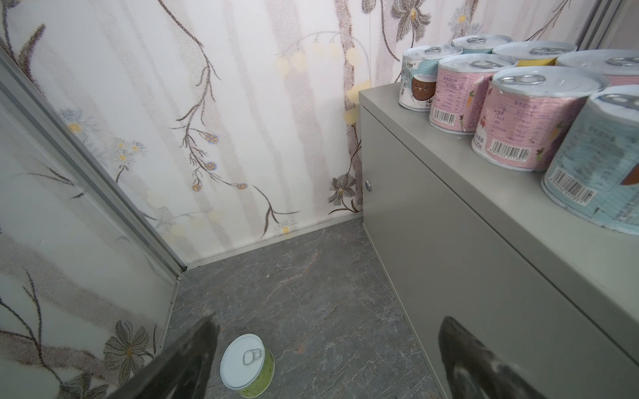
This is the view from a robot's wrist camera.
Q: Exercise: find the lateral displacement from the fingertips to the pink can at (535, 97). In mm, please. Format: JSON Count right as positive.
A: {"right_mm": 159}
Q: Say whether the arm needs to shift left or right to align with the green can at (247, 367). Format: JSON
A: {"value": "left"}
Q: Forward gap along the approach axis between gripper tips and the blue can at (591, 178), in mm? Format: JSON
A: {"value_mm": 70}
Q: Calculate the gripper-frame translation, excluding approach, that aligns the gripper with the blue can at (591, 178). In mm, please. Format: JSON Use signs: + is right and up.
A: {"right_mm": 173, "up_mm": 33}
